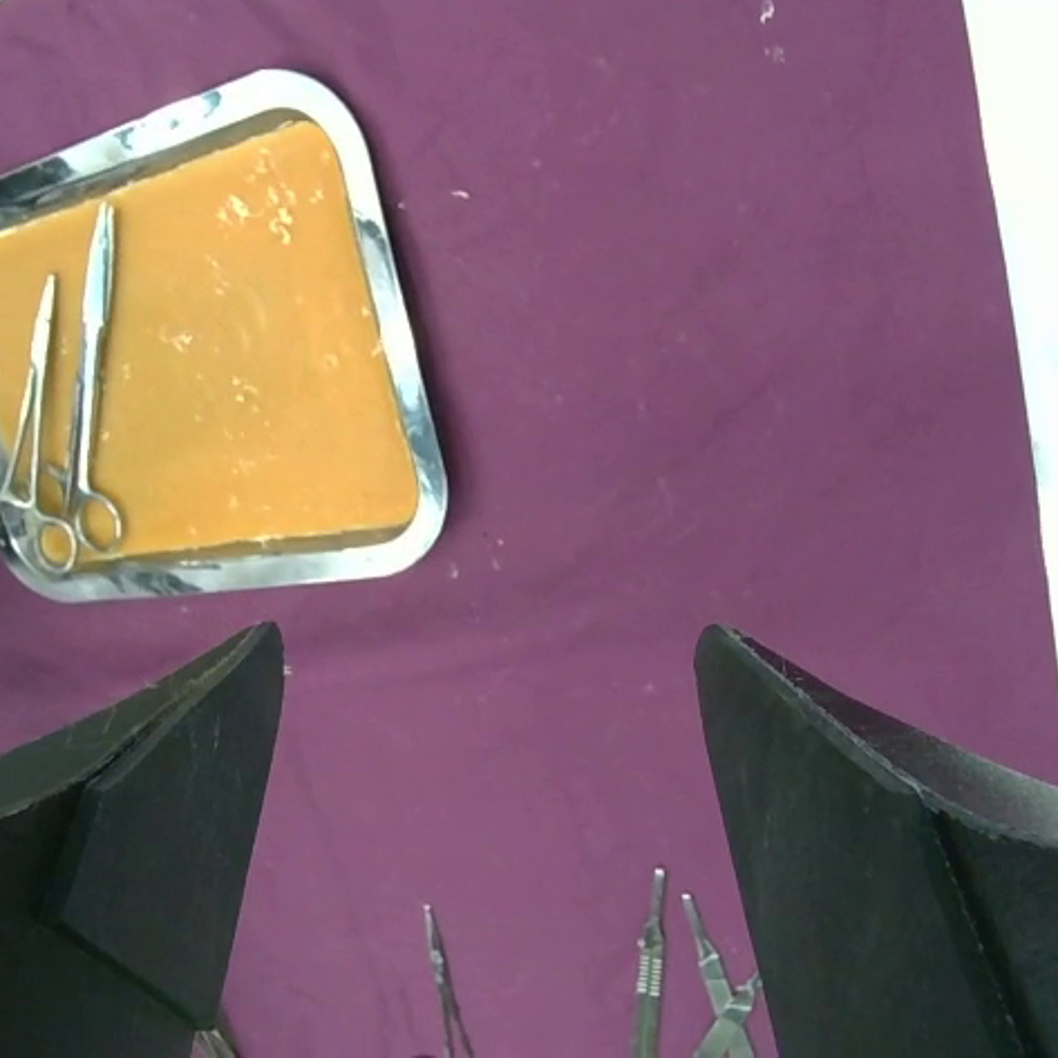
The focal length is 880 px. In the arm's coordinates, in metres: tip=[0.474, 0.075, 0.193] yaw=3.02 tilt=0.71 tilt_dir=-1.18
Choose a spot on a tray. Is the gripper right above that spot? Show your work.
Tray: at (202, 124)
Going straight down, the gripper lands at: (689, 460)
Error right in the picture ≈ -0.182 m
Error up in the picture ≈ 0.117 m
Picture right, in the arm's axes = (cos(yaw), sin(yaw)) = (cos(3.02), sin(3.02)) = (-0.993, 0.121)
Picture up, in the arm's axes = (-sin(yaw), cos(yaw)) = (-0.121, -0.993)
Move = error right * picture right + error up * picture up = -0.182 * (-0.993, 0.121) + 0.117 * (-0.121, -0.993) = (0.167, -0.138) m
New position = tip + move = (0.474, 0.075) + (0.167, -0.138) = (0.641, -0.063) m
Distance to move = sqrt(0.167^2 + (-0.138)^2) = 0.217 m
Lined up (within 0.02 m)? 0.217 >= 0.02, so no
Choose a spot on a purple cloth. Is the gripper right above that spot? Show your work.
Purple cloth: at (698, 242)
Going straight down, the gripper lands at: (689, 460)
Error right in the picture ≈ 0.000 m
Error up in the picture ≈ 0.072 m
Picture right, in the arm's axes = (cos(yaw), sin(yaw)) = (cos(3.02), sin(3.02)) = (-0.993, 0.121)
Picture up, in the arm's axes = (-sin(yaw), cos(yaw)) = (-0.121, -0.993)
Move = error right * picture right + error up * picture up = 0.000 * (-0.993, 0.121) + 0.072 * (-0.121, -0.993) = (-0.009, -0.071) m
New position = tip + move = (0.474, 0.075) + (-0.009, -0.071) = (0.465, 0.004) m
Distance to move = sqrt((-0.009)^2 + (-0.071)^2) = 0.072 m
Lined up (within 0.02 m)? 0.072 >= 0.02, so no
